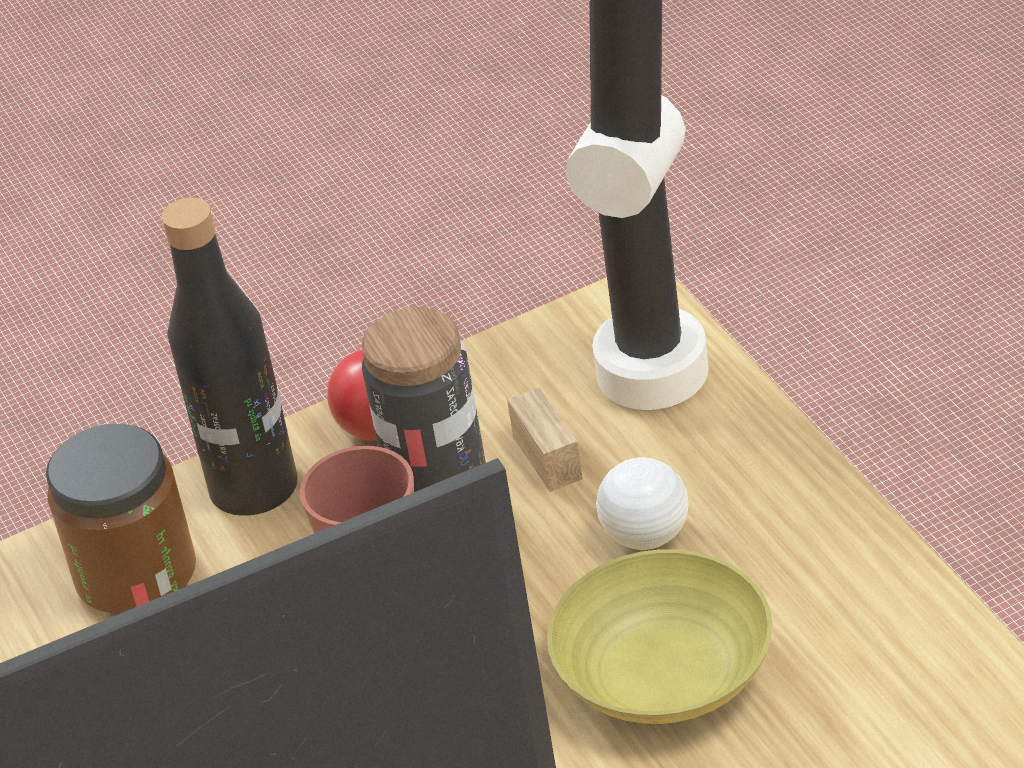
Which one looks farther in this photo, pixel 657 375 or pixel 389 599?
pixel 657 375

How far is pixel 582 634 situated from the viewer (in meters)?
1.82

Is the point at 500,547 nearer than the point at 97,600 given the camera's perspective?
Yes

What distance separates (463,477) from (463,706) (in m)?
0.13

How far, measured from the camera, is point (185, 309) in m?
1.86

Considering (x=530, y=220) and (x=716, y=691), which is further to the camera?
(x=530, y=220)

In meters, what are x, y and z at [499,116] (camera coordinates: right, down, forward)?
(-0.014, -0.292, 3.267)

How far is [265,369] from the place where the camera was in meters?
1.90

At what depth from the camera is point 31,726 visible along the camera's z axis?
1.25m

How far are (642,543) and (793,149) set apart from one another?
1355 mm

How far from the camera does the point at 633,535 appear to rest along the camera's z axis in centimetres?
186.4

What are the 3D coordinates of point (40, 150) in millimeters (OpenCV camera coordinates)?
(-523, -259, 3324)

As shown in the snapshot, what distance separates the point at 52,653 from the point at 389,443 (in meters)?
0.65

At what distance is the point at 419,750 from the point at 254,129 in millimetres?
2003

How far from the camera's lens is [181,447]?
9.608 feet

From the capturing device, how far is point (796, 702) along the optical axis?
1785 mm

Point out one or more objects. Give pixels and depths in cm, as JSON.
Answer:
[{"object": "jar", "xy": [119, 517], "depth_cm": 185.1}, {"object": "ball", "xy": [642, 503], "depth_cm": 185.6}]

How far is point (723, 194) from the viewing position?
122.81 inches
